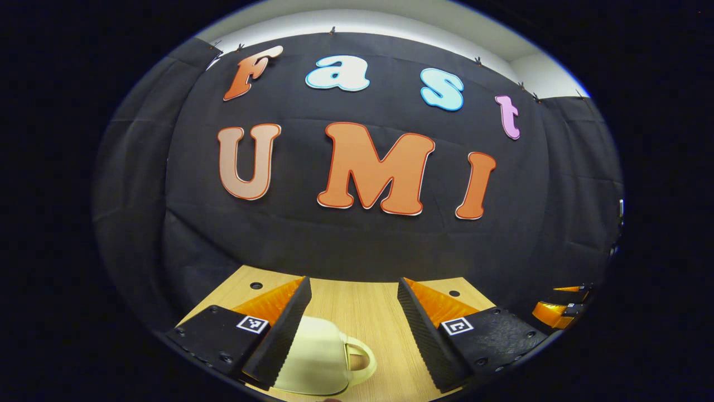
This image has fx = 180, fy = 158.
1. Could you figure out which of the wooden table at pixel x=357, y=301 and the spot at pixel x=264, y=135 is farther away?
The wooden table at pixel x=357, y=301, I'd say.
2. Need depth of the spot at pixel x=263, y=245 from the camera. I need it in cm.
About 63 centimeters.
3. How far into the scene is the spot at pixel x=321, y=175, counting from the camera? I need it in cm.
Roughly 53 centimeters from the viewpoint.
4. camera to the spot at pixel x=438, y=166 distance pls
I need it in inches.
The depth is 19 inches.
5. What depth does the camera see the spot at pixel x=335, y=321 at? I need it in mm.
Maybe 454 millimeters.
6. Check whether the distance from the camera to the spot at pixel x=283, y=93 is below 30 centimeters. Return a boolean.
false
